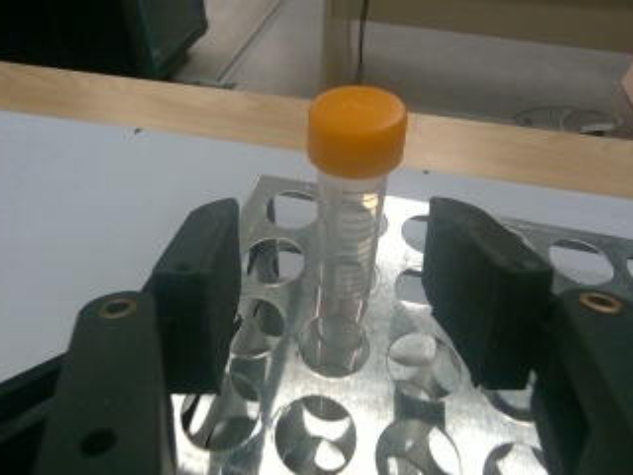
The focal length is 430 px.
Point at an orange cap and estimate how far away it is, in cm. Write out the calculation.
Location: (357, 113)
Edge pixels: (309, 131), (404, 131)
Apparent size = 404 - 309 = 95 px
True size ≈ 1.9 cm
Depth = focal length × true size / apparent size = 430 × 1.9 / 95 = 8.6 cm
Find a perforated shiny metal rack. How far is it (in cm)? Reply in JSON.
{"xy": [364, 406], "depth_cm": 8.9}
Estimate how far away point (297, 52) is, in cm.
193.1
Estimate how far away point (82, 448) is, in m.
0.047
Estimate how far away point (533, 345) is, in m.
0.078
